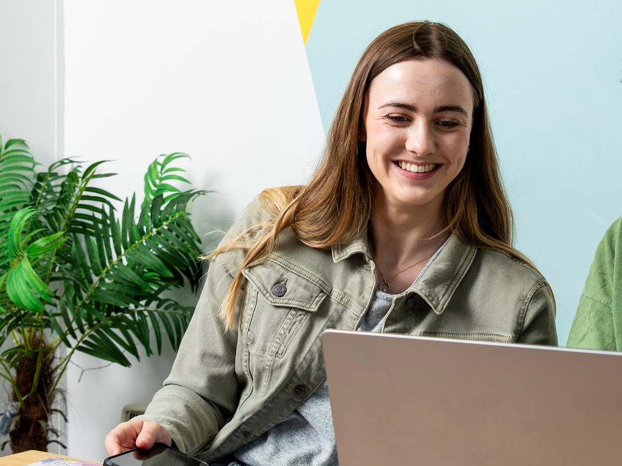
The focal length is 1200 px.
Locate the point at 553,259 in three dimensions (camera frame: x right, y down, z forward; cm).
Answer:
(57, 6, 285)

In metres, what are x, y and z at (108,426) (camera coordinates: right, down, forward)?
(-0.61, 0.58, 3.63)

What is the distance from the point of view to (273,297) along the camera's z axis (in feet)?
6.74

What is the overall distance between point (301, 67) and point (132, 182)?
69 cm

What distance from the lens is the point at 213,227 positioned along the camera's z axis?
3.39 meters

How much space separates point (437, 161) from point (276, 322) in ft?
1.29

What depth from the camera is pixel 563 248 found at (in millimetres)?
2832

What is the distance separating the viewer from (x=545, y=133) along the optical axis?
2837 millimetres

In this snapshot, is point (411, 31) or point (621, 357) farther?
point (411, 31)

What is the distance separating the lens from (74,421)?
3747 mm

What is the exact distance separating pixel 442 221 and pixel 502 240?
4.4 inches

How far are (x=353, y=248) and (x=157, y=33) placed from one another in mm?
1664

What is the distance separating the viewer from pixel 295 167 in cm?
324

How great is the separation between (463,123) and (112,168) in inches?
69.0

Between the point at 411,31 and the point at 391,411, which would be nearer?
the point at 391,411

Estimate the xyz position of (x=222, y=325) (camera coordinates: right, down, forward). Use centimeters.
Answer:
(-16, 16, 210)

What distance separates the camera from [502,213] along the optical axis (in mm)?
2181

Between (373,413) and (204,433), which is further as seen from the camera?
(204,433)

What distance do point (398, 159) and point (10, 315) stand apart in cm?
150

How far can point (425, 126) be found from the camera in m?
2.06

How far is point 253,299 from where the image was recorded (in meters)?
2.08
